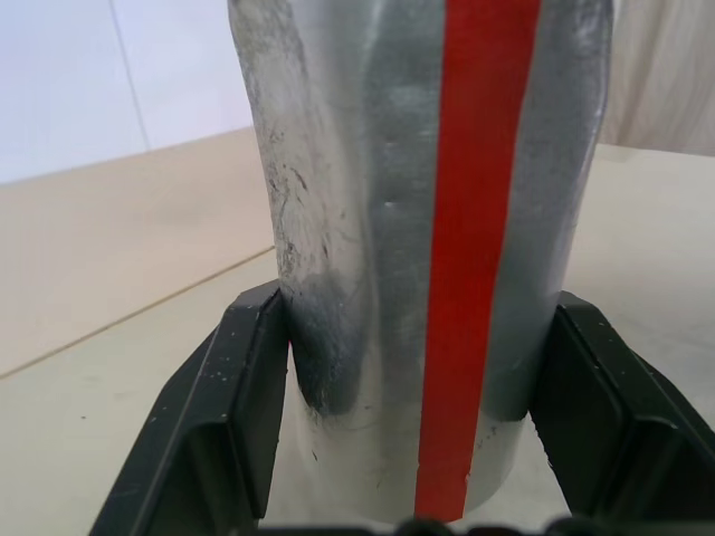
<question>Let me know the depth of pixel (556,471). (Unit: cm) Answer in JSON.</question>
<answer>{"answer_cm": 7.6}</answer>
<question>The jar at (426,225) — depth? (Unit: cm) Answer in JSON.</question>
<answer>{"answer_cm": 5.9}</answer>
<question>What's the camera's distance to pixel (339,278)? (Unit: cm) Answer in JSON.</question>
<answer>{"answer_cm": 6.5}</answer>
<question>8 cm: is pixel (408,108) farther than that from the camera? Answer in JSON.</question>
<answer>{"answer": false}</answer>
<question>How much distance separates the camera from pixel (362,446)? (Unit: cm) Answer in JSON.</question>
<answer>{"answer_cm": 8.1}</answer>
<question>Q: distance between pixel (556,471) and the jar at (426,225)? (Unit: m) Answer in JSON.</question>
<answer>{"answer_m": 0.052}</answer>
